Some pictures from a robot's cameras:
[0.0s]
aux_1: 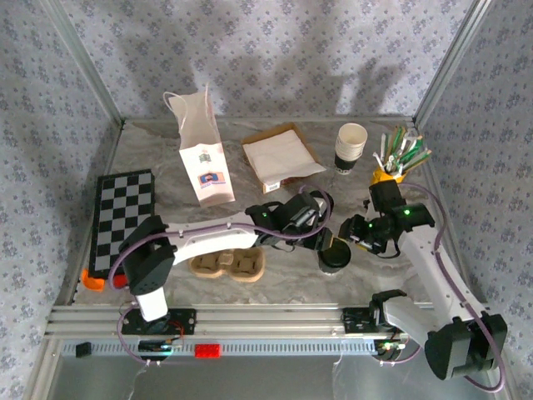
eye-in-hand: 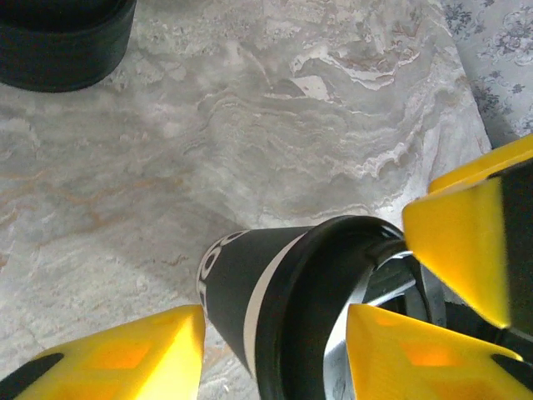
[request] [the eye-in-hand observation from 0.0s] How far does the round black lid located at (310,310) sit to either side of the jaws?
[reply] 0.4 inches to the right
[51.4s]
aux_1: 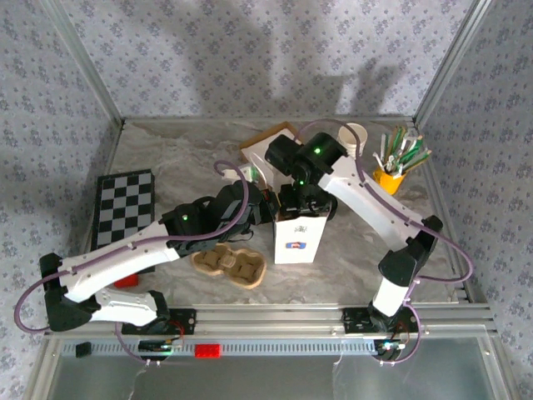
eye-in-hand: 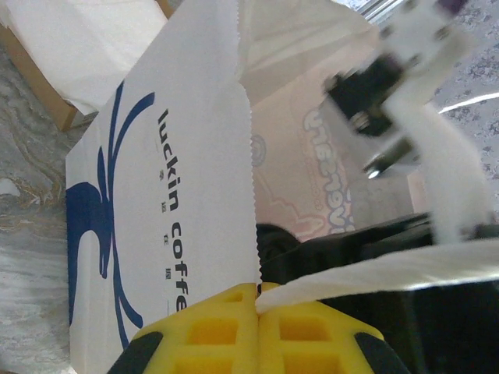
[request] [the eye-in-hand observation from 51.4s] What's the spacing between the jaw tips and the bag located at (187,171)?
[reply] 2.5 inches
